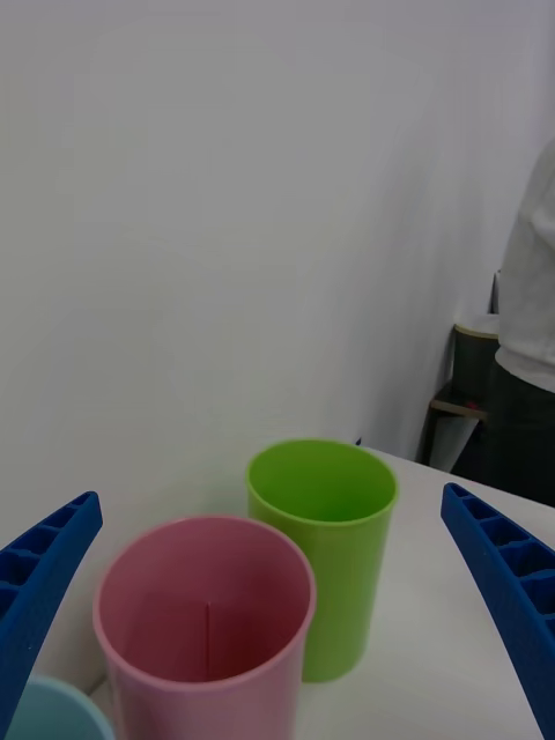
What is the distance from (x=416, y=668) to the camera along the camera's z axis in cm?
51.8

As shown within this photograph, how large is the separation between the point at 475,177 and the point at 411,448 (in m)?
0.90

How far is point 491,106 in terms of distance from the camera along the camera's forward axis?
145.3 cm

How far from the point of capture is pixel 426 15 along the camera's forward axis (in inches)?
34.38

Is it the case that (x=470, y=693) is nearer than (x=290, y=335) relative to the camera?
Yes

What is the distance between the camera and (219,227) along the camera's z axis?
52.1 centimetres

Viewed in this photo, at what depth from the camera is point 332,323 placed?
0.81 metres

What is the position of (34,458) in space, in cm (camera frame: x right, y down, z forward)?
(-20.8, 7.4, 38.8)

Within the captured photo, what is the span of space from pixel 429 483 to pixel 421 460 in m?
0.81

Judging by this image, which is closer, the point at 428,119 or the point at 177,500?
the point at 177,500

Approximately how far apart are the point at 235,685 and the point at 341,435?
0.70 meters

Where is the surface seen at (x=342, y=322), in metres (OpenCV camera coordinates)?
(0.125, -0.095, 0.851)

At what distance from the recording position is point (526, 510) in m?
0.80

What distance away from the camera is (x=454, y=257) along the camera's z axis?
4.750ft

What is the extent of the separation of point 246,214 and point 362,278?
1.273ft

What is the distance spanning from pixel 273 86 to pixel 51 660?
0.68 meters

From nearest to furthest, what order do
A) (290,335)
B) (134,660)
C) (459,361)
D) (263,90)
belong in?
(134,660) < (263,90) < (290,335) < (459,361)

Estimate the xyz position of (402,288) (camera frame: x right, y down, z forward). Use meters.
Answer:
(0.307, -0.204, 1.098)

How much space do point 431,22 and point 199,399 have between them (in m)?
0.91

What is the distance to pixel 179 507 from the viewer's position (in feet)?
1.84

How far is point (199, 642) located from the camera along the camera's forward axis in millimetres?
441

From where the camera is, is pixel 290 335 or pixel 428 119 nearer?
pixel 290 335

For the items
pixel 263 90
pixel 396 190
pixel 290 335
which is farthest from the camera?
pixel 396 190
